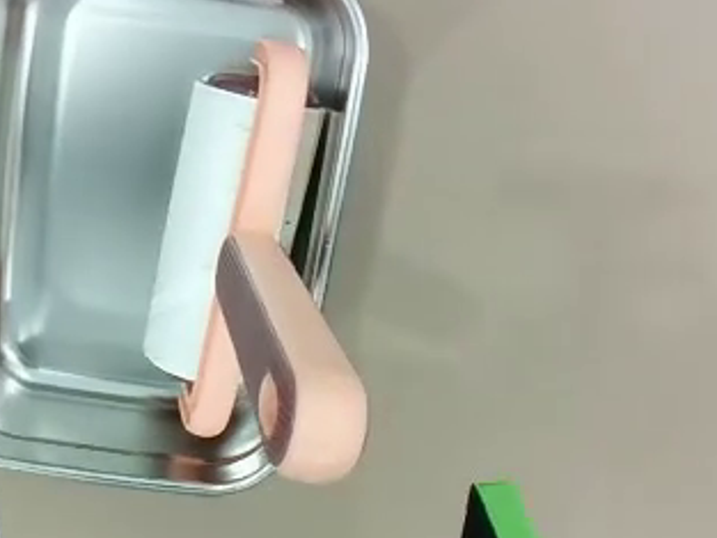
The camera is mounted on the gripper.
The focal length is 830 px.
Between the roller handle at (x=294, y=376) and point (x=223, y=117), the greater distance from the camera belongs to point (x=223, y=117).
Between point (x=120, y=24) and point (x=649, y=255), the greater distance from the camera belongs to point (x=649, y=255).
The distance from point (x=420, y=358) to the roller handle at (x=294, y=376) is 19.0 cm.
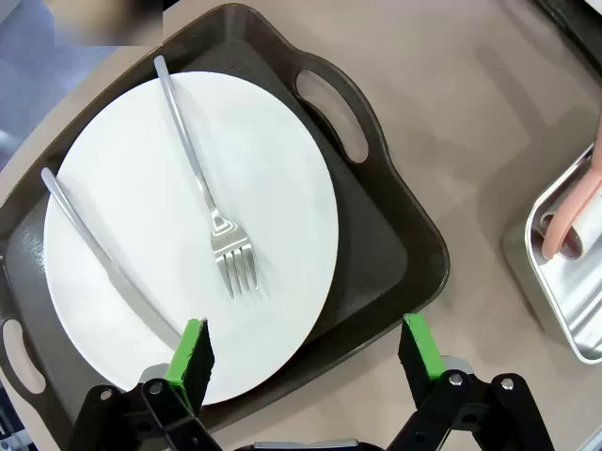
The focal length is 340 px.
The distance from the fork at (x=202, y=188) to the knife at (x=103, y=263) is 10.6 cm.
